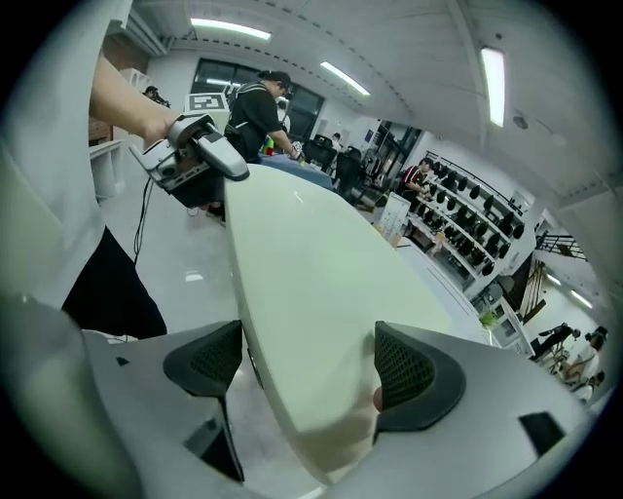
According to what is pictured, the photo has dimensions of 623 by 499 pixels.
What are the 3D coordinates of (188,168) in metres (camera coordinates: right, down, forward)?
(-0.156, -0.106, 0.146)

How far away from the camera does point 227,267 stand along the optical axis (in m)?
1.128

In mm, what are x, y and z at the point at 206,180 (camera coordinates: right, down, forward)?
(-136, -93, 166)

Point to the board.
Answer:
[311,293]

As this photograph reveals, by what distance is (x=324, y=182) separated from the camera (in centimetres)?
141.9

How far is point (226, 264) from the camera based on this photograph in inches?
45.03

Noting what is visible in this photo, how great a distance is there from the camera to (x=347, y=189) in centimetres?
206.6

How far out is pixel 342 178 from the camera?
2.051m

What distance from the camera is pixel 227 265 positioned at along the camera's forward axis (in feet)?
3.755

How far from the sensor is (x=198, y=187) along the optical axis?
16.7 centimetres

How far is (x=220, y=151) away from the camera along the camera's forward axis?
14.2 centimetres
